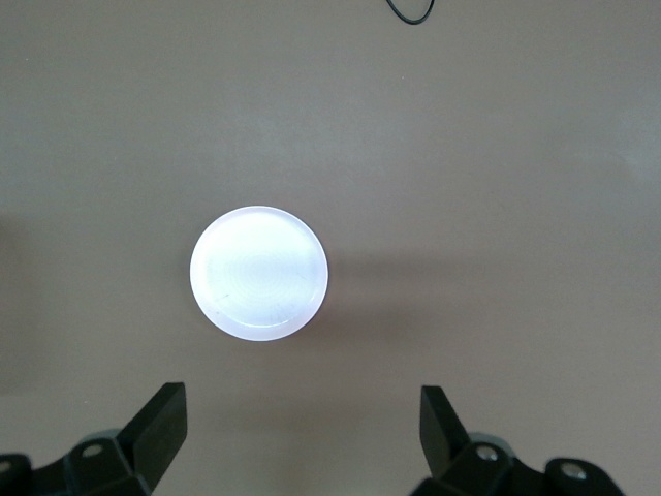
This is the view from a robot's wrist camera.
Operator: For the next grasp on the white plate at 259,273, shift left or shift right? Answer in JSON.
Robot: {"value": "left"}
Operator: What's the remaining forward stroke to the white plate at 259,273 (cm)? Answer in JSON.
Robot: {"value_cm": 38.8}
